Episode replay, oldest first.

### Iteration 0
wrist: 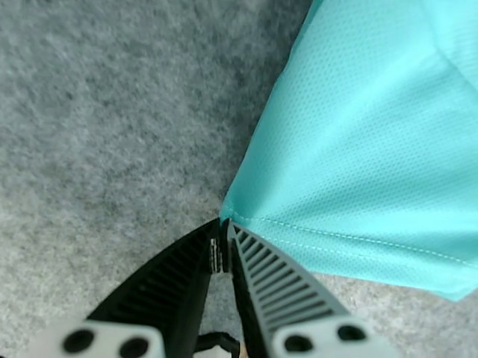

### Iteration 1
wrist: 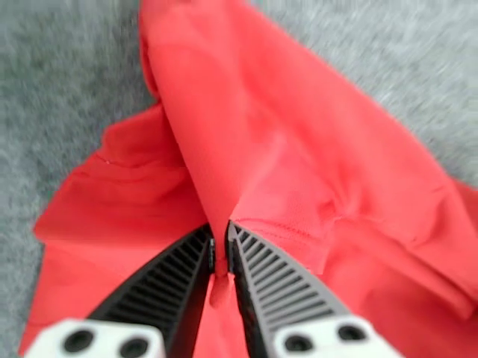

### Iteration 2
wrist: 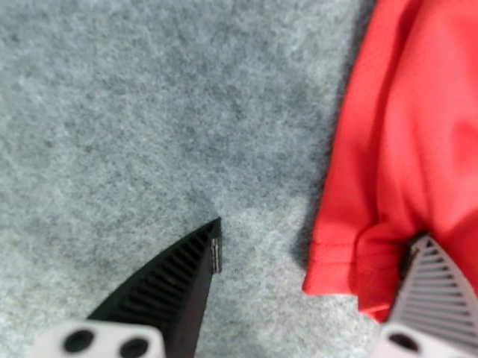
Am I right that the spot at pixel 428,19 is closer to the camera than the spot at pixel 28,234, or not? yep
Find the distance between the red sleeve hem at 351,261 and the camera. Approximately 129 mm.
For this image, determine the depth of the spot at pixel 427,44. Estimated at 107 mm.
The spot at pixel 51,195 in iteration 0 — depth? About 137 mm from the camera.
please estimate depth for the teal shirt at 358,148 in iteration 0 125 mm, roughly.
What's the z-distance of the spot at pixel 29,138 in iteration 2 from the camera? It's roughly 124 mm from the lens.
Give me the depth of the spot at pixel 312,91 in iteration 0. Estimated at 114 mm.
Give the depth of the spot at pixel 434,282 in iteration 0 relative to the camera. The camera is 141 mm from the spot at pixel 434,282 in iteration 0.
